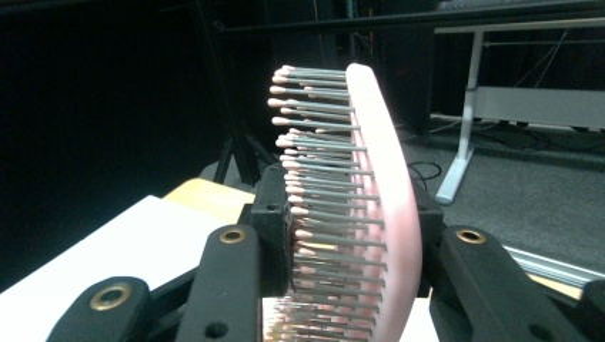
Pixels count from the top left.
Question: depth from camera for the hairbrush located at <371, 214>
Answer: About 0.07 m from the camera.

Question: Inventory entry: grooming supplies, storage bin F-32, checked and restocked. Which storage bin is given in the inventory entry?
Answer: The storage bin is F-32.

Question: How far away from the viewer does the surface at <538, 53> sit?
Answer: I'd estimate 1.32 m.

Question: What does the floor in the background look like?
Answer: The floor is grey and looks like carpet.

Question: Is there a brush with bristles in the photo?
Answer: Yes, there is a brush with many bristles in view.

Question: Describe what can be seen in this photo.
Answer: A pale pink hairbrush with thin, round-tipped bristles is held between the dark jaws of a gripper. Behind it are a white surface, a grey floor and a light-coloured metal leg or stand. Much of the background on the left is very dark.

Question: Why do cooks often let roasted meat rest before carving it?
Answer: Resting helps the meat hold on to its juices when it is cut.

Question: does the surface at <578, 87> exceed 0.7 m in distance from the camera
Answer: Yep.

